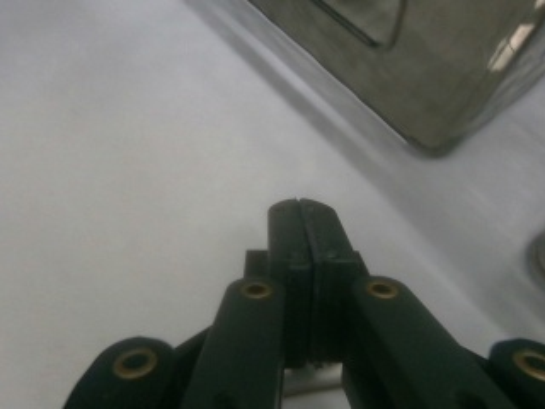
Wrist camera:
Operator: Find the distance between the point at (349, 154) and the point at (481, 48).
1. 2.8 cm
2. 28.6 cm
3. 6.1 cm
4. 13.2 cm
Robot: 3
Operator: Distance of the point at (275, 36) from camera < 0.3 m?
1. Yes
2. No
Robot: 1
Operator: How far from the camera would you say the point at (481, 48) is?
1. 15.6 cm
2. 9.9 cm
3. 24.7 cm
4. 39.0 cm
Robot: 2
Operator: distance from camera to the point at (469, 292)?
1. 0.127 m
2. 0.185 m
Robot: 1
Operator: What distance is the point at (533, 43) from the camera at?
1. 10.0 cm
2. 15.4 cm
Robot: 1
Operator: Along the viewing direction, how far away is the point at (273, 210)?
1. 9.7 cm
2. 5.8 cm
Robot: 1
